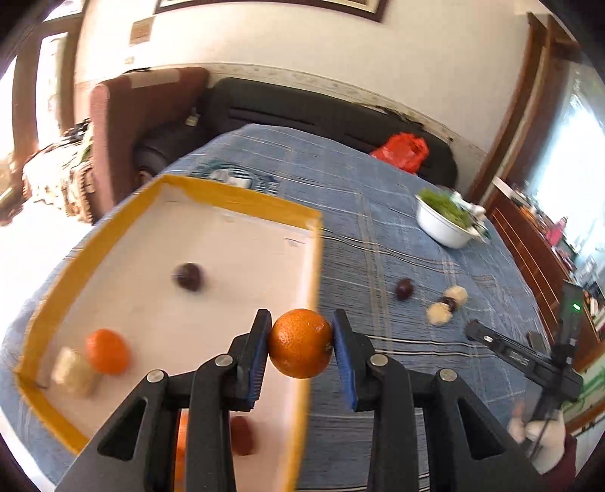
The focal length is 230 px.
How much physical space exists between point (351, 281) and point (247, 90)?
1563 mm

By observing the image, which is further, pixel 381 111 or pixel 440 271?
pixel 381 111

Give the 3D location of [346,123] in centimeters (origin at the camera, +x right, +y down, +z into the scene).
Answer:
(29.1, -84.5, 130.8)

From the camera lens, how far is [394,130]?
1313mm

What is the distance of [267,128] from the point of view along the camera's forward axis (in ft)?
1.980

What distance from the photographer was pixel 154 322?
0.567ft

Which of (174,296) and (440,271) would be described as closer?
(174,296)

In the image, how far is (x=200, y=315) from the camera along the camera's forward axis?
19.4cm

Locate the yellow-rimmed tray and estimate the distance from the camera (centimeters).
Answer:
(242, 196), 29.3 centimeters

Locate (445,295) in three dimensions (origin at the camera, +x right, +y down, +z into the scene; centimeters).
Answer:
(20.9, 5.8, 28.7)

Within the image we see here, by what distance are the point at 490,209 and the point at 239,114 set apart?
179.7 cm

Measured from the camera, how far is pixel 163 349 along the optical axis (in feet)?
0.522

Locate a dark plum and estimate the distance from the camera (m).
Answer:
(188, 276), 0.198 m

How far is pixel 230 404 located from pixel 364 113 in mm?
1641

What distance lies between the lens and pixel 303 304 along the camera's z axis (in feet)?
0.757

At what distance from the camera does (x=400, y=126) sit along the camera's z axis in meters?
1.309

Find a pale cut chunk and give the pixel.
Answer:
[74,373]

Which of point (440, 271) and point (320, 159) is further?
point (320, 159)

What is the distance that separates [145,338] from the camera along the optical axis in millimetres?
159

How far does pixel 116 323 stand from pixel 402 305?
317 mm
